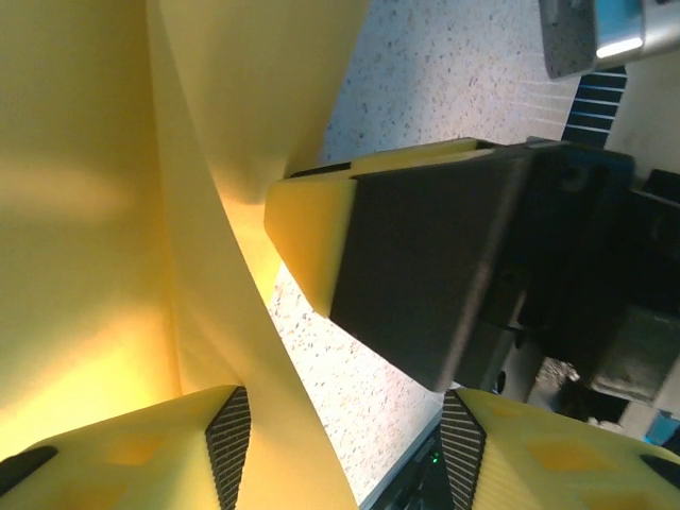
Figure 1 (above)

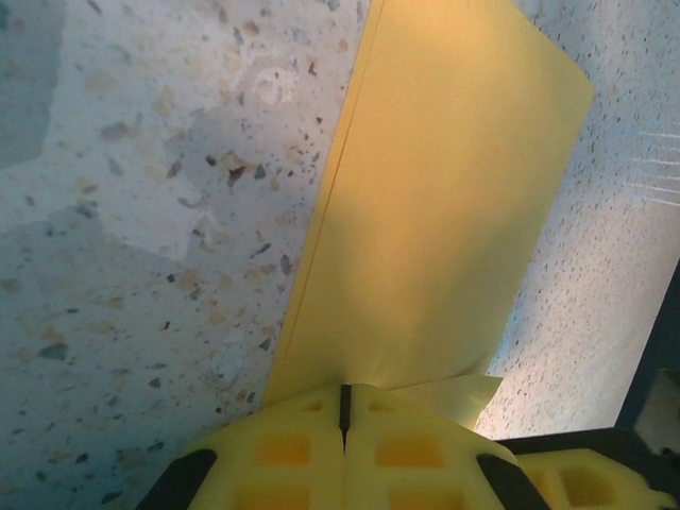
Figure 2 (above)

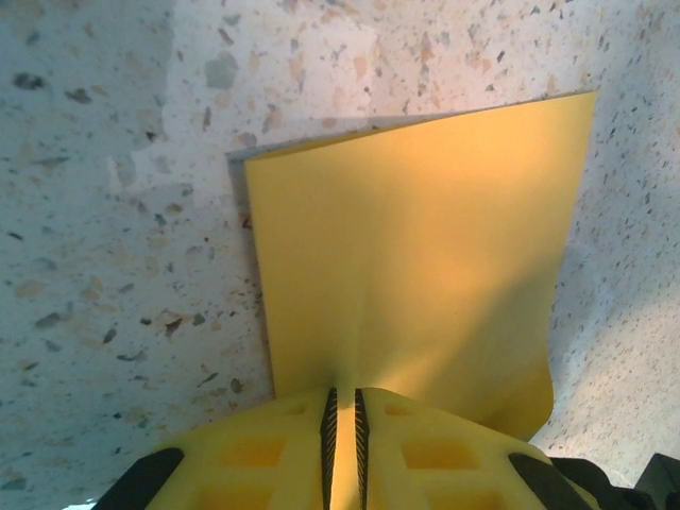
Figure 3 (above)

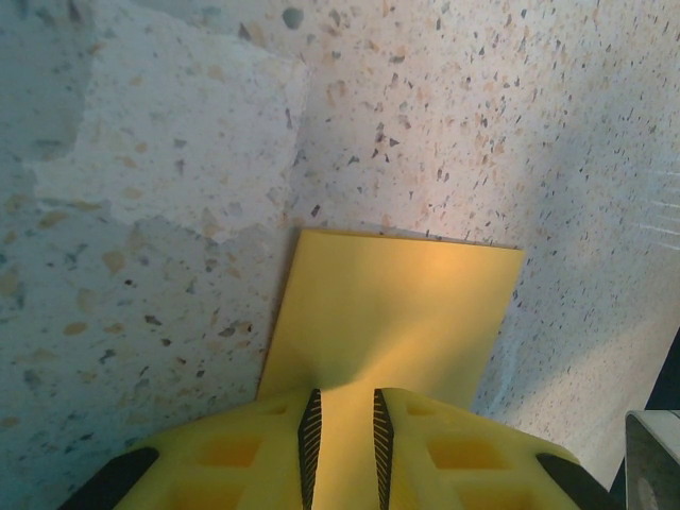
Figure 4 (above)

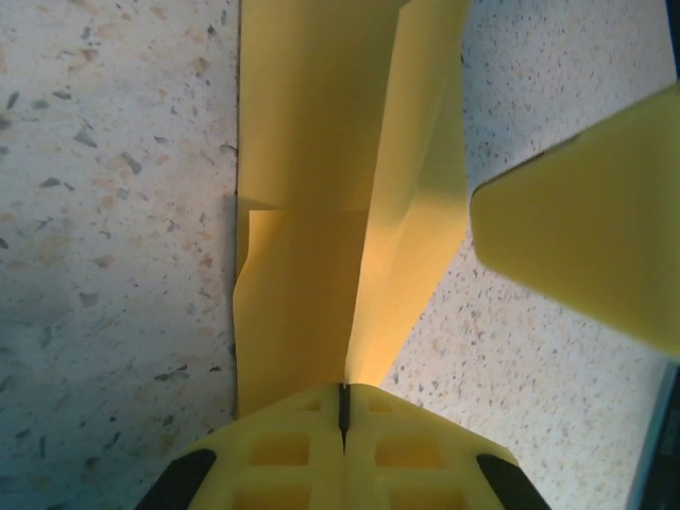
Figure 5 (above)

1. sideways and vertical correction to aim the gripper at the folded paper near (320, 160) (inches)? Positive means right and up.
-0.3, 1.8
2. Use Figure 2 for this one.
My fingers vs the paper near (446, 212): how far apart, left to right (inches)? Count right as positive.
1.0
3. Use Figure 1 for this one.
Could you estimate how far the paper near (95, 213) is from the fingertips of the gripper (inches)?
2.8
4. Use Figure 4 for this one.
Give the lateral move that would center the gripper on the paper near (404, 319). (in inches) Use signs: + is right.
0.6
